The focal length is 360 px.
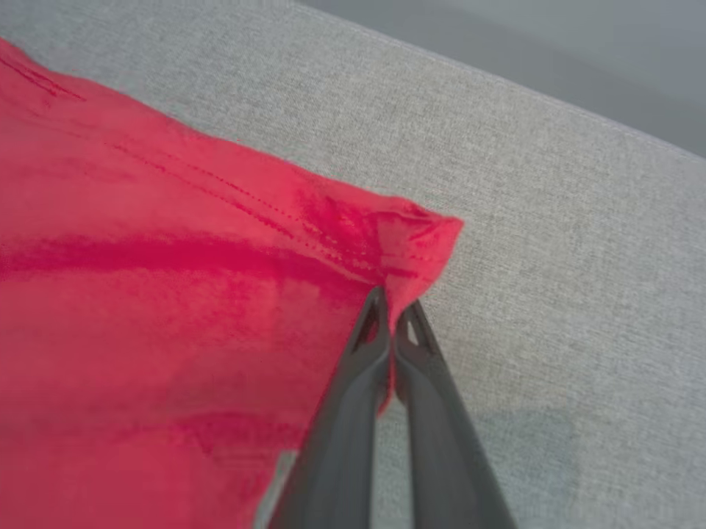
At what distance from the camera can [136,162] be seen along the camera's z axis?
0.167 metres

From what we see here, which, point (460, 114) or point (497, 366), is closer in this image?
point (497, 366)

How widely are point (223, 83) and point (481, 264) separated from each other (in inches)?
5.88

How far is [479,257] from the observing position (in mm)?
163

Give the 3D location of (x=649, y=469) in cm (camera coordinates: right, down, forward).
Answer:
(13.4, 9.4, 15.1)

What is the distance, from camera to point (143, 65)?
0.175 m

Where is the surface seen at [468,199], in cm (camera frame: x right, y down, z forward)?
(5.5, -3.1, 16.9)

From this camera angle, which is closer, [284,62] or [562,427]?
[562,427]

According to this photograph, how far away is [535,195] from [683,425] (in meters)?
0.129

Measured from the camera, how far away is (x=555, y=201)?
0.172m

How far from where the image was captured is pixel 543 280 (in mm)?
163

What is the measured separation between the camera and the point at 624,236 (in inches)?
6.70

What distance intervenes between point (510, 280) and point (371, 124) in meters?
0.100

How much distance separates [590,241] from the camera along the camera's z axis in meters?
0.168

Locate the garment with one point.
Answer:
[129,294]

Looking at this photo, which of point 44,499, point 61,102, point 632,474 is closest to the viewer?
point 44,499

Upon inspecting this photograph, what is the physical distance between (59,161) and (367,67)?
150 millimetres

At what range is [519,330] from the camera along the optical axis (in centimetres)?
15.8
